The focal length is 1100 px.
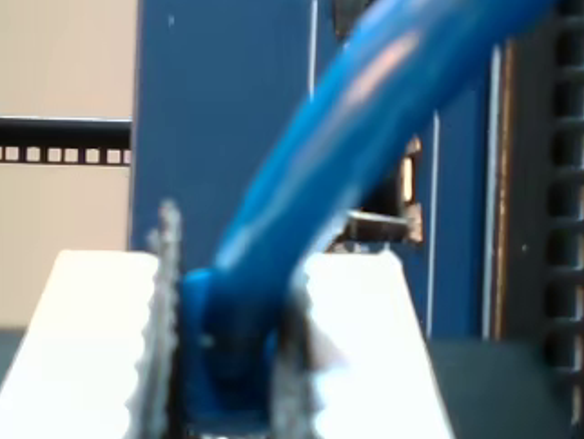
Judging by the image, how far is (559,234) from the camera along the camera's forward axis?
0.13m

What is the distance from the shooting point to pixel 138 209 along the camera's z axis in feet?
0.46

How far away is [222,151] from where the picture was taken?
14.2cm

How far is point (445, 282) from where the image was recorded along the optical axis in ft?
0.46

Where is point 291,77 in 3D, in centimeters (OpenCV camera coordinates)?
(0.0, -1.8, 14.3)

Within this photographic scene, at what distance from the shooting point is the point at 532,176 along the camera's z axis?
130 millimetres

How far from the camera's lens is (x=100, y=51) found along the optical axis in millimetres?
1654

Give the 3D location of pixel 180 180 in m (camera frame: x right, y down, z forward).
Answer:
(-0.014, -0.005, 0.141)

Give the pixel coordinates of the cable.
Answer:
(427,42)

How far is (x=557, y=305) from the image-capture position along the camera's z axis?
129 millimetres

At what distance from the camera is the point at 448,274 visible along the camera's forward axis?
5.48 inches
